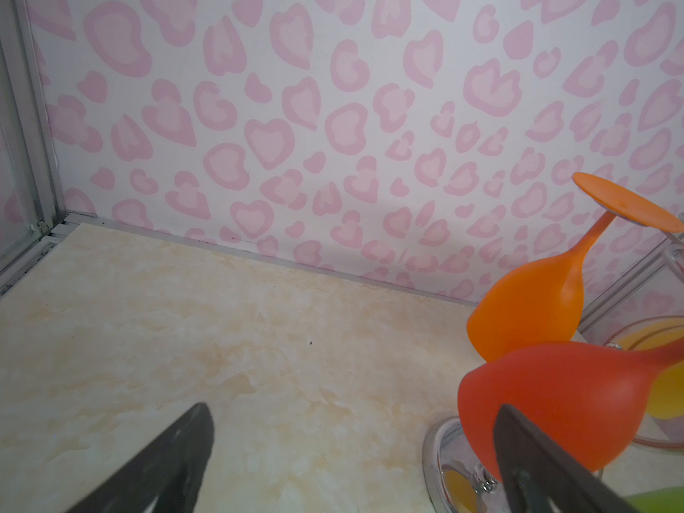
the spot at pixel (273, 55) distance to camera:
0.383 meters
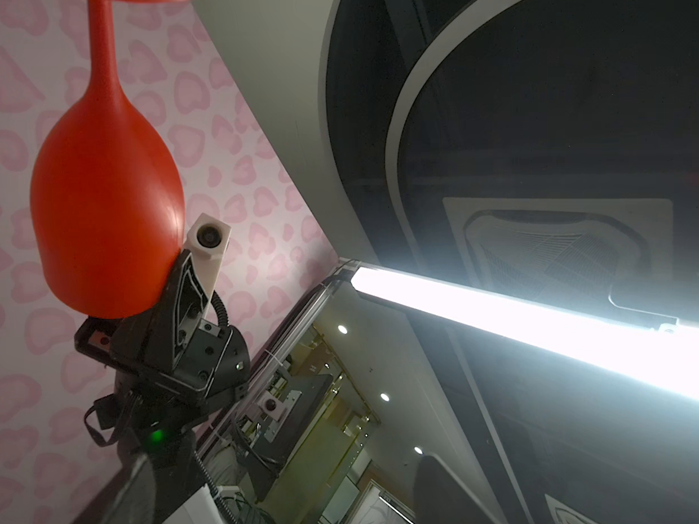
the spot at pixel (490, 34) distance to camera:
1.842 meters
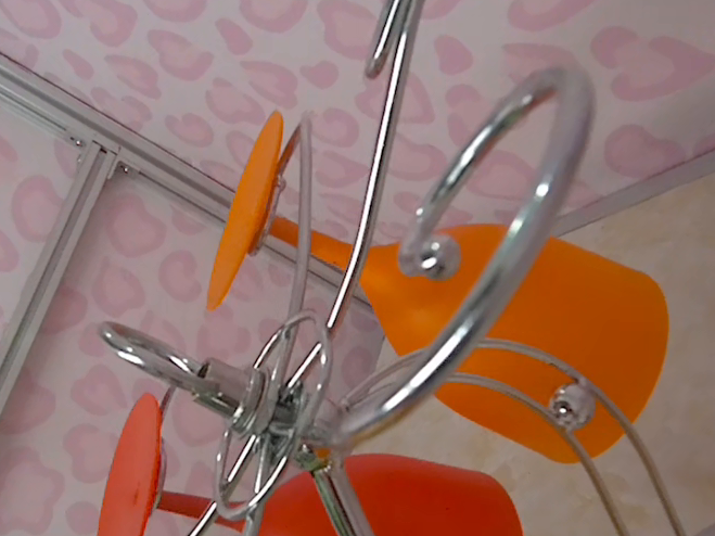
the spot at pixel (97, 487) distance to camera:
0.760 meters
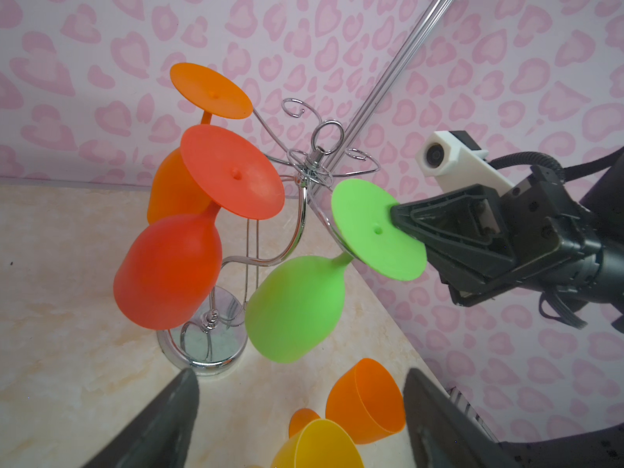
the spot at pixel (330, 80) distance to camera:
0.699 meters
